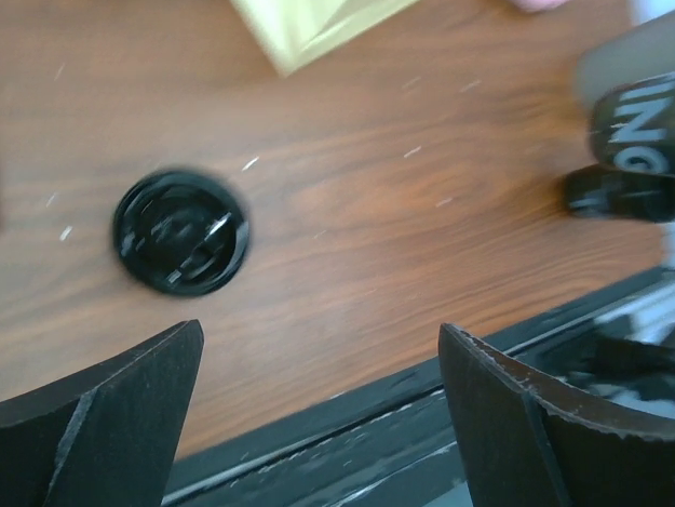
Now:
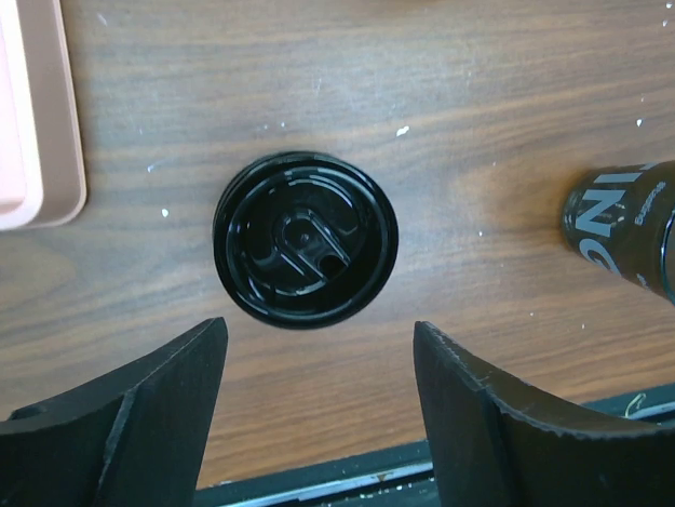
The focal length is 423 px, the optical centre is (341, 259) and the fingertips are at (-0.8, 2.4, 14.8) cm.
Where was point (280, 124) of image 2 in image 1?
[155, 161]
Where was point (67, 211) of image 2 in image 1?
out of view
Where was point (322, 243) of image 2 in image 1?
[197, 237]
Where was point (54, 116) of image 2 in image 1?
out of view
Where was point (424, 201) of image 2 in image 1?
[273, 213]
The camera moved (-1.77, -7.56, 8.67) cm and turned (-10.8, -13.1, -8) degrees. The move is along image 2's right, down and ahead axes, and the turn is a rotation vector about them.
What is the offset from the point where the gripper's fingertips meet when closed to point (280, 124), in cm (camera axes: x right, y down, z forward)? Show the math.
Match in image 1: (155, 161)
Lens distortion: small
With the camera's turn undone = (155, 161) rotated by (10.8, 13.1, 8) degrees = (274, 63)
Parallax in y = 63 − 124 = -61 px
Pixels from centre = 63 − 259 = -196 px
Depth = (focal length × move down − pixels from centre × move ahead) ÷ parallax = (423 × (-7.56) − (-196) × 8.67) ÷ (-61) = (-3197.88 − (-1699.32)) ÷ (-61) = -1498.56 ÷ (-61) = 24.6 cm
Right of the camera = (x − centre x) × depth ÷ focal length = (280 − 341) × 24.6 ÷ 423 = -3.5 cm
Down from the camera = (y − centre y) × depth ÷ focal length = (124 − 259) × 24.6 ÷ 423 = -7.9 cm
Offset = (right, down, depth) − fingertips = (-3.5, -7.9, 24.6) − (-0.8, 2.4, 14.8) = (-2.7, -10.3, 9.8) cm
Would the fingertips close on that exact spot? no
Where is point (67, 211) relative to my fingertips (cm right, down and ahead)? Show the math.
Match in image 1: out of view, so can't triangulate
Depth by eye ≈ 22.4 cm
Right of the camera ≈ -14.7 cm
Down from the camera ≈ -2.6 cm
Offset = (right, down, depth) − fingertips = (-14.7, -2.6, 22.4) − (-0.8, 2.4, 14.8) = (-13.9, -5.0, 7.6) cm
Would the fingertips close on that exact spot? no
